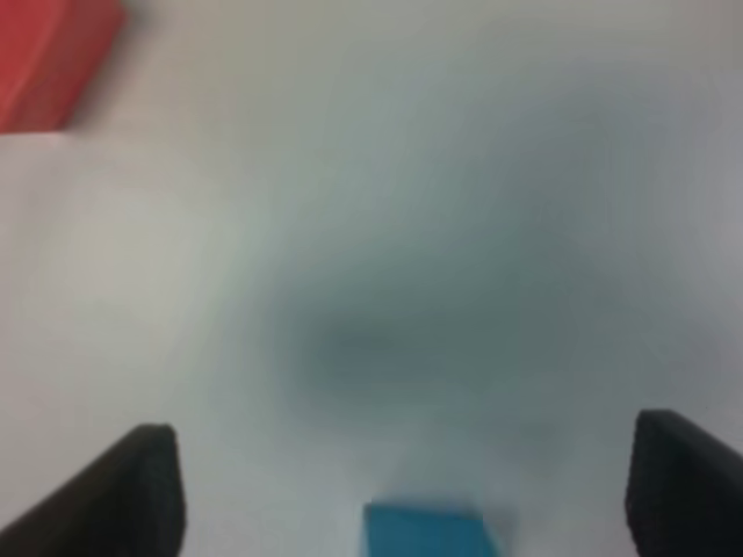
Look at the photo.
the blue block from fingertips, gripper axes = 0.01 meters right; 0.08 meters down; 0.07 meters forward.
